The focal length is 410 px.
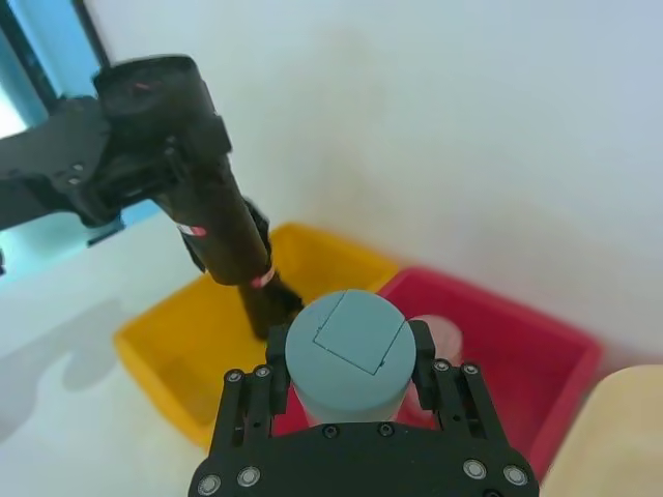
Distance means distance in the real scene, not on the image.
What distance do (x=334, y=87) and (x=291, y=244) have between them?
20.7cm

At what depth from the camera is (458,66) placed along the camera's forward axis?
288 mm

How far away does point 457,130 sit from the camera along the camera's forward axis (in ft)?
1.034

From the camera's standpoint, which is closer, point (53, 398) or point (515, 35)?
point (515, 35)

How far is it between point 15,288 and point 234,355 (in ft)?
1.304

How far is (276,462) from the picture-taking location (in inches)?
4.04

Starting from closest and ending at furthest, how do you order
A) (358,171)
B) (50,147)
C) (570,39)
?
(50,147) → (570,39) → (358,171)

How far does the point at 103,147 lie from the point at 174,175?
33mm

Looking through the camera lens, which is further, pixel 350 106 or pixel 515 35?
pixel 350 106

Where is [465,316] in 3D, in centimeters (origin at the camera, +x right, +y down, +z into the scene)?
(12.3, 6.3, 37.9)

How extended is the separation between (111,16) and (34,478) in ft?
2.076

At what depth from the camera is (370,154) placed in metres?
0.394

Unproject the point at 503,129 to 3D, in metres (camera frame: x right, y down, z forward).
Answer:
(0.122, -0.085, 0.289)

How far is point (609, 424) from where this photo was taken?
0.300 meters

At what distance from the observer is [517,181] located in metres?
0.302

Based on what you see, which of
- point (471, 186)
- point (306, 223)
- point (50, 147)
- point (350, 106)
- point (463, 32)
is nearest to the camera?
point (50, 147)

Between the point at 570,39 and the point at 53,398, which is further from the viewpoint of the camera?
the point at 53,398

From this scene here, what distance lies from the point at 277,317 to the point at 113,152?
272 mm

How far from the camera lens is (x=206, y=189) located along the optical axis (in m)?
0.231

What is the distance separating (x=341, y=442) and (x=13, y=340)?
22.50 inches

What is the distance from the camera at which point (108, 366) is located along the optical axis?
1.486ft

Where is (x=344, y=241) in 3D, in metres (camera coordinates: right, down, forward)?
(0.013, -0.008, 0.466)

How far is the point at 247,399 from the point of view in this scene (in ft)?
0.466
